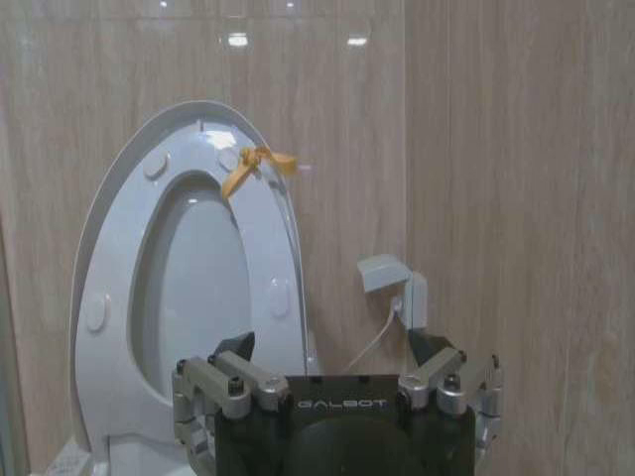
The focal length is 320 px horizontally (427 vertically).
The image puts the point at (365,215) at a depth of 91.1 cm.
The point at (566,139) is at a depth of 36.8 cm.
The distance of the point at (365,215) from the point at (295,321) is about 44.7 cm.
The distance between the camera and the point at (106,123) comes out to 82.8 cm.
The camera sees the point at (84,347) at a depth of 52.1 cm.
